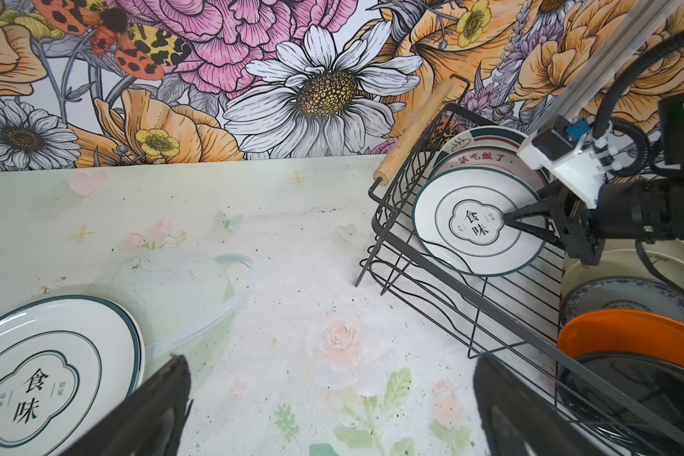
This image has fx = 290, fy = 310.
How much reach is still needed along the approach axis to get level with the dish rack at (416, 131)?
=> The dish rack at (416, 131): 281 millimeters.
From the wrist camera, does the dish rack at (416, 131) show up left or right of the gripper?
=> Going by the photo, right.
